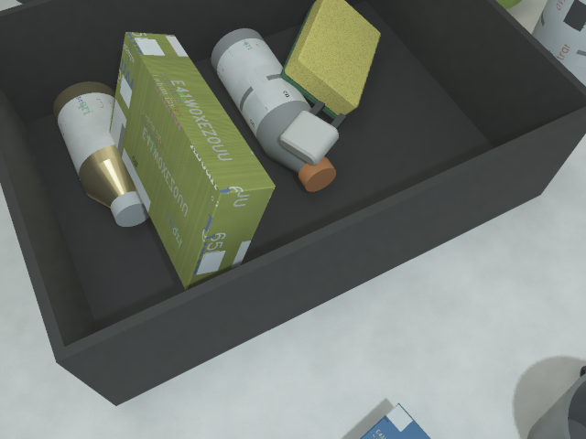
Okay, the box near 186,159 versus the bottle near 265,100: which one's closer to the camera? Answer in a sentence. Of the bottle near 265,100 and the box near 186,159, the one nearer the lens is the box.
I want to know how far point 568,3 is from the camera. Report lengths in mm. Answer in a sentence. Point 568,3 lies at roughly 433 mm from the camera.
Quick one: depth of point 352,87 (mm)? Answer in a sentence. The distance from the camera to point 352,87 is 500 mm.
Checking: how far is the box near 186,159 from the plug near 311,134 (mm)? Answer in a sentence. The Euclidean distance from the box near 186,159 to the plug near 311,134 measures 134 mm.
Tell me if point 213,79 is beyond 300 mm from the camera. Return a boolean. true
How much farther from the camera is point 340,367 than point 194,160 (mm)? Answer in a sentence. Along the depth axis, point 340,367 lies beyond point 194,160 by 86 mm.
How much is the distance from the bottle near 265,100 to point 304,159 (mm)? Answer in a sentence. The straight-line distance between the bottle near 265,100 and point 304,159 is 69 mm.
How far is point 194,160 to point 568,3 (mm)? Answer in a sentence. Point 194,160 and point 568,3 sit about 320 mm from each other.
